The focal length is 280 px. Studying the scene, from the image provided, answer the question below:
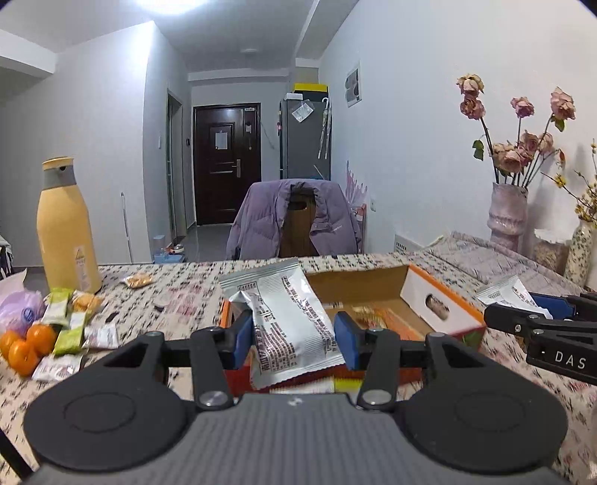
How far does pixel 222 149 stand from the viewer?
174.95 inches

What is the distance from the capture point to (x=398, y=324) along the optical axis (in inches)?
15.88

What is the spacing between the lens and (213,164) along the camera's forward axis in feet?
14.709

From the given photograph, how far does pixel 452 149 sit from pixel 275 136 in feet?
12.791

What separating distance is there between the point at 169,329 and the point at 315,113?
3027 mm

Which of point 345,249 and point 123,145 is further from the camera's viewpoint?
point 123,145

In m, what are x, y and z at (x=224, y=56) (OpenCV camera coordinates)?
(-1.064, -2.824, 3.303)

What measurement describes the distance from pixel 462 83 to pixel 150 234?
9.367 ft

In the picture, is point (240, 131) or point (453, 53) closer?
point (453, 53)

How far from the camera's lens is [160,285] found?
0.570 m

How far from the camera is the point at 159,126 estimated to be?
9.037 ft

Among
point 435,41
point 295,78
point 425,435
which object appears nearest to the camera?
point 425,435

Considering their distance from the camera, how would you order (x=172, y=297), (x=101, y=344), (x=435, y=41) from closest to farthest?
(x=101, y=344) → (x=172, y=297) → (x=435, y=41)

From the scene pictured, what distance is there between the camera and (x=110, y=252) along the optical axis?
8.106 ft

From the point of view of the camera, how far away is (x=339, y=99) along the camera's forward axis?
256.3cm

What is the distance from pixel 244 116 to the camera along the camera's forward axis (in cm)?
433.9

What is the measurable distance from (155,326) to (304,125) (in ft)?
9.700

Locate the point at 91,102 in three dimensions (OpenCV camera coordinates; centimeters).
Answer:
(-211.3, -151.1, 199.8)

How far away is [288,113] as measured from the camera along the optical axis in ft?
9.415

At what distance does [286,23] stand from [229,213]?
3.214 m

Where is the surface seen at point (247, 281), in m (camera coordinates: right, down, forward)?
(-0.031, 0.020, 0.173)

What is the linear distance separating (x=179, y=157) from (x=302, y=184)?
317.8 centimetres
